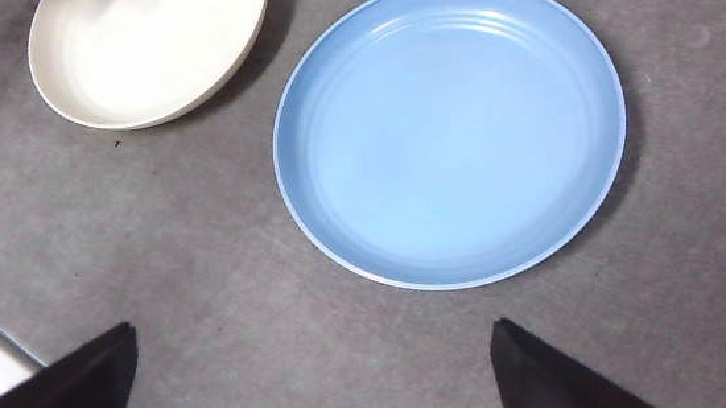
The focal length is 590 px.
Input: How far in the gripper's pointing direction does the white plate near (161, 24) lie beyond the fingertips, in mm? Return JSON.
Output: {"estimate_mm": 374}
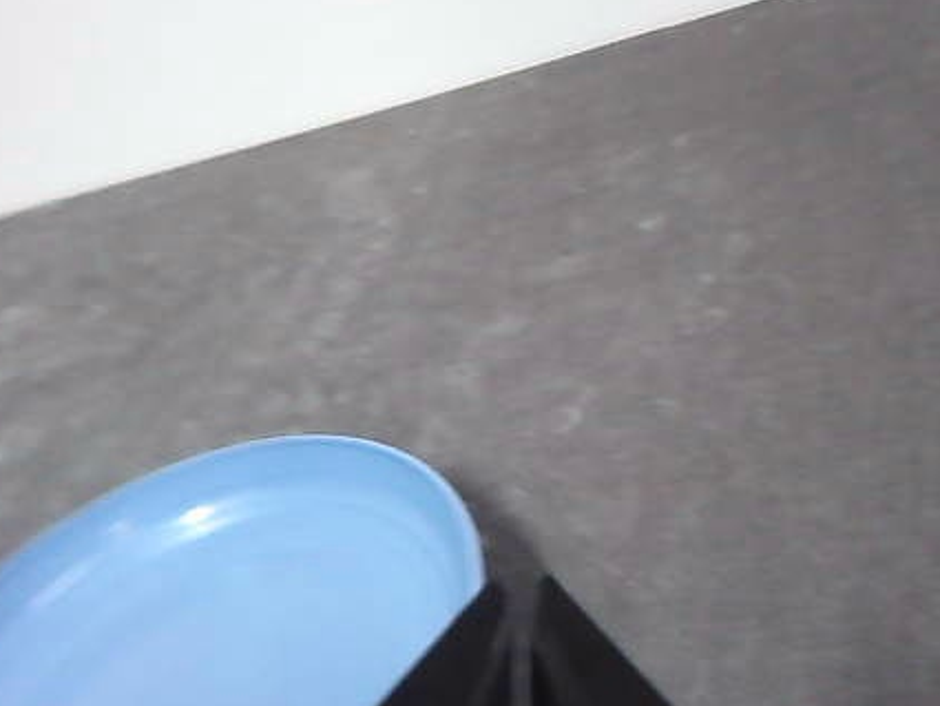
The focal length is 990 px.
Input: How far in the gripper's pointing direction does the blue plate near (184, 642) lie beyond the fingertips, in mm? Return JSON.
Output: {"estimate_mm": 158}
